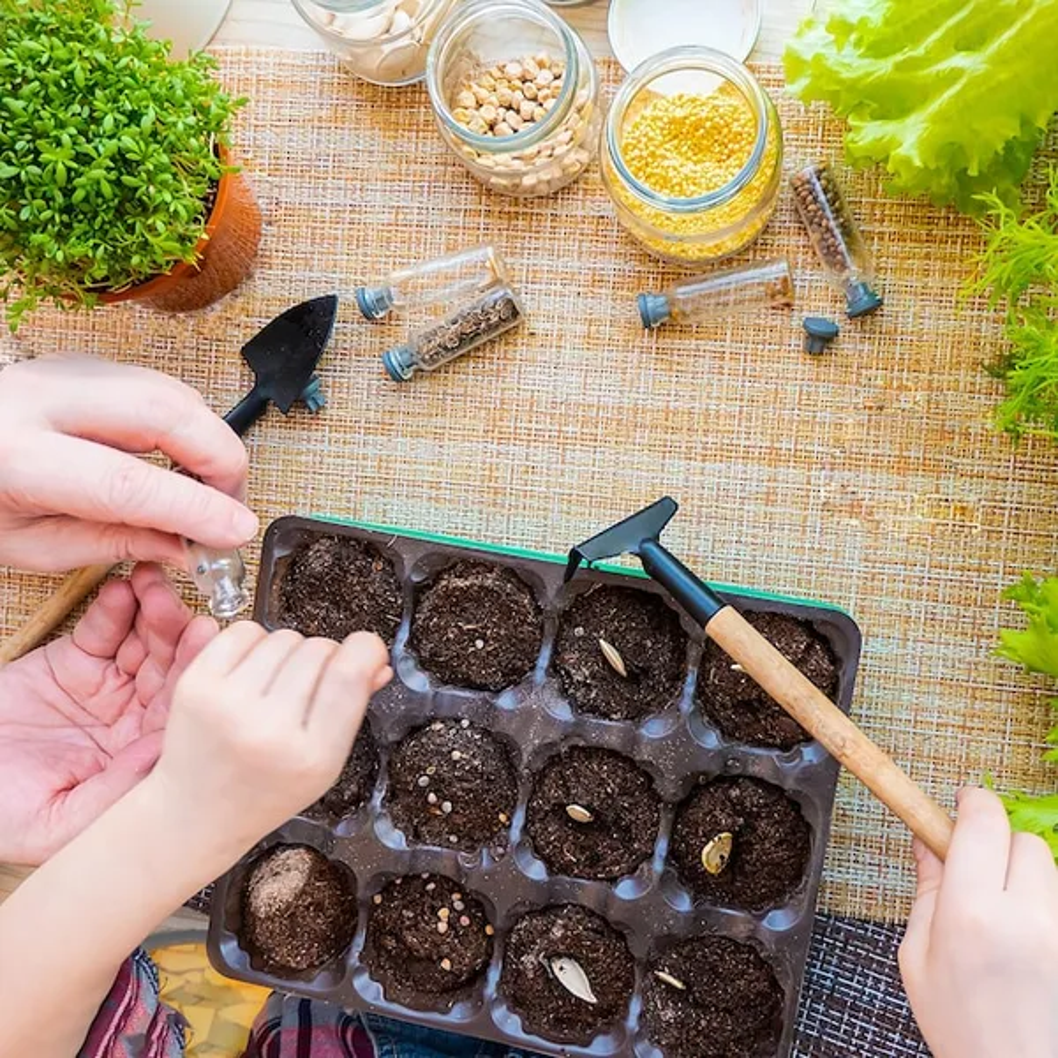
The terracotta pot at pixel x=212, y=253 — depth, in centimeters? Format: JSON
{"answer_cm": 66.3}

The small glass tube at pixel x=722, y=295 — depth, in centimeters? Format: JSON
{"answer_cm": 68.1}

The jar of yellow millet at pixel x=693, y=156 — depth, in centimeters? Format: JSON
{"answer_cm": 65.8}

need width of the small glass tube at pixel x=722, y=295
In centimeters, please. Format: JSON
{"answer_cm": 1.7}

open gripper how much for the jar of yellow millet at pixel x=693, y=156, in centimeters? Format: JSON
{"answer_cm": 6.5}

